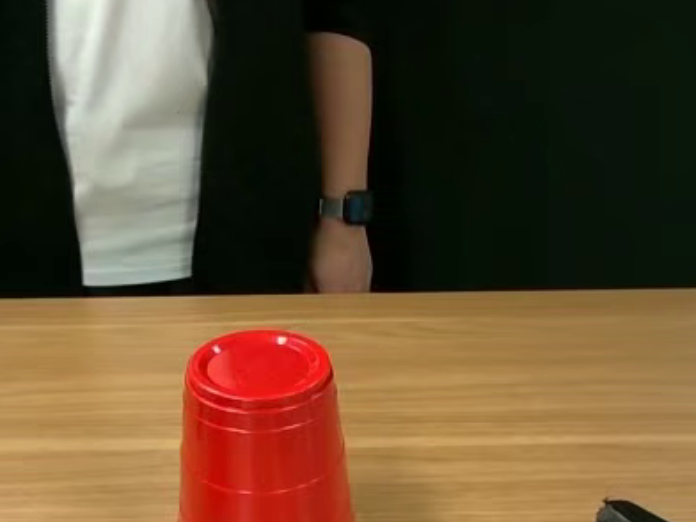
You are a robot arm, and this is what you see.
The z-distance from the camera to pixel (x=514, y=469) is 16 inches.
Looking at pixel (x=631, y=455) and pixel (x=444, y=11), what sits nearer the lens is pixel (x=631, y=455).
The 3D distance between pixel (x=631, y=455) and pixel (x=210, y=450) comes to 11 inches.
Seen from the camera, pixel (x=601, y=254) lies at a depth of 29 inches.
